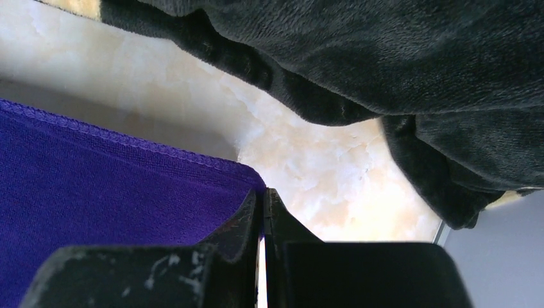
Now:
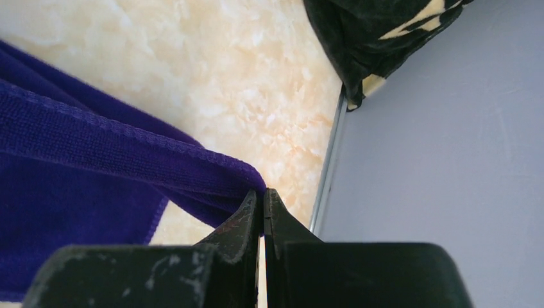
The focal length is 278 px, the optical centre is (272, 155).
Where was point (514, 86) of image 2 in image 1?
out of view
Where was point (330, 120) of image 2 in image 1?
hidden
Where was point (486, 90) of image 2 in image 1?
out of view
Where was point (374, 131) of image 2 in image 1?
[491, 268]
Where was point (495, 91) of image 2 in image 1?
out of view
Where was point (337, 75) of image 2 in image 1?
[433, 213]
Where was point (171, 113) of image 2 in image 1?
out of view
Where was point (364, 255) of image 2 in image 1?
on the gripper
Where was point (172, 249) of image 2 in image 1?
on the gripper
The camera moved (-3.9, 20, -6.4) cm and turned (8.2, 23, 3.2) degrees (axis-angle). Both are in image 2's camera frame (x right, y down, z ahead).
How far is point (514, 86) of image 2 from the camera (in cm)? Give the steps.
In image 1: out of view, so can't triangulate
Depth by eye ≈ 30.4 cm
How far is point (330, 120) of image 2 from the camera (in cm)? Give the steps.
In image 1: hidden, so can't triangulate
Depth by eye ≈ 36.4 cm
